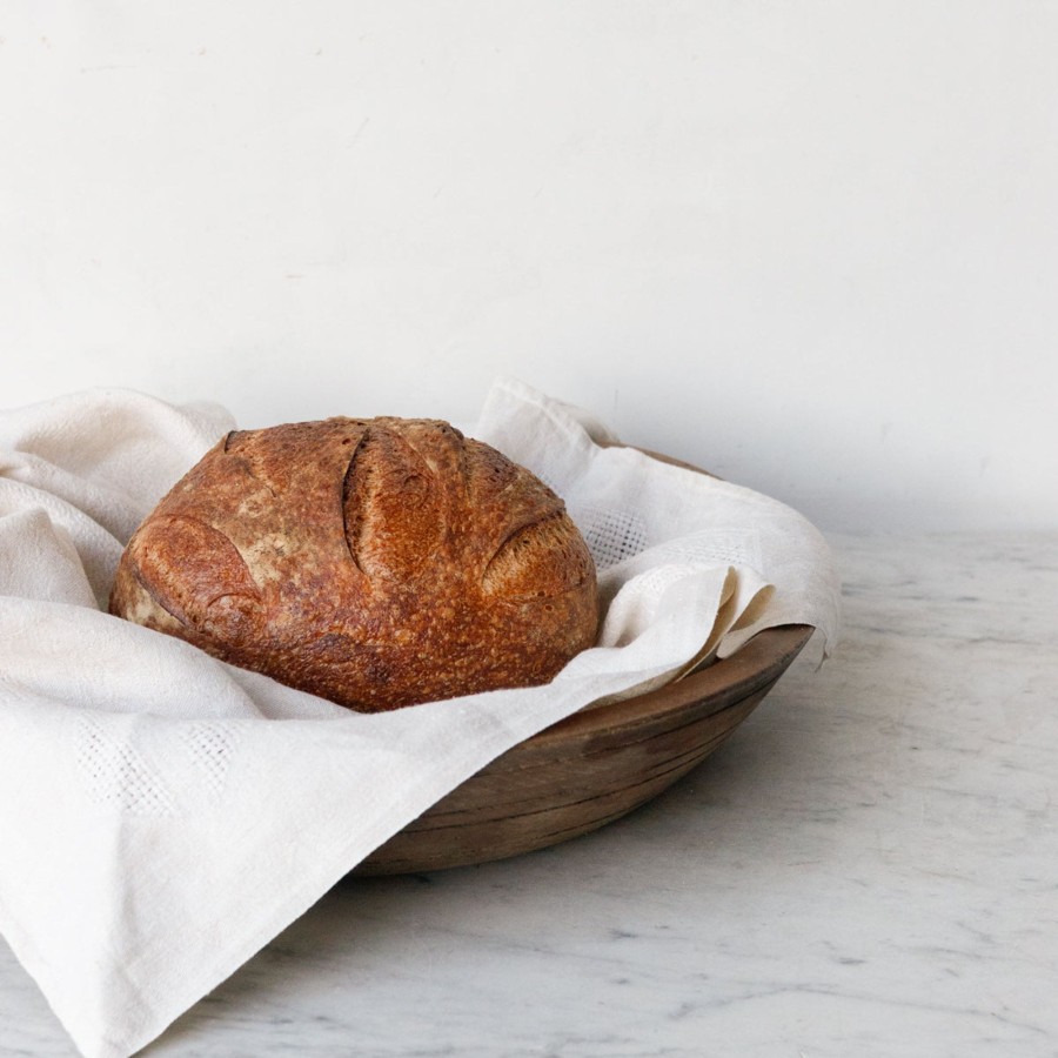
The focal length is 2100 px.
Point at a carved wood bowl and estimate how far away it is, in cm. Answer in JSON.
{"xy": [590, 763], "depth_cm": 91.2}
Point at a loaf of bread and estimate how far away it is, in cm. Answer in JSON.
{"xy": [365, 563], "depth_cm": 101.6}
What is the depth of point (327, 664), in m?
1.009
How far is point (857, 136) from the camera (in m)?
1.372
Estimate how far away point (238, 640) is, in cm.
101.4
